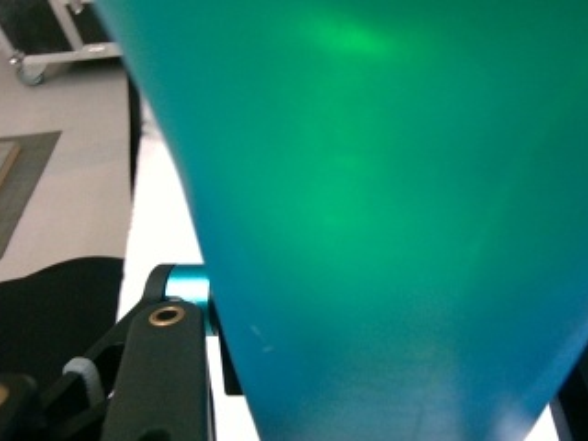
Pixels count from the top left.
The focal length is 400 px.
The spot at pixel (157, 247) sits 23.4 cm from the camera.
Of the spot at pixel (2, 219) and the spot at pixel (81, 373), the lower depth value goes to the spot at pixel (81, 373).
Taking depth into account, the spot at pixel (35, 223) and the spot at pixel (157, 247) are 117.1 cm apart.
